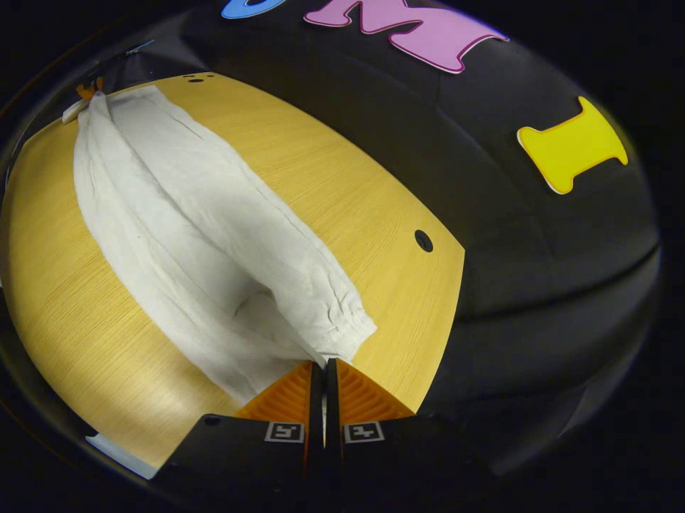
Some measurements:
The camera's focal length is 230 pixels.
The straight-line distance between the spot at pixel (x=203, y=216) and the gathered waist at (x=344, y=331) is 22.0 centimeters.
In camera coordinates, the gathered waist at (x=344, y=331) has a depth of 25.1 centimeters.
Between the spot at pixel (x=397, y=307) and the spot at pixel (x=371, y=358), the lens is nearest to the spot at pixel (x=371, y=358).
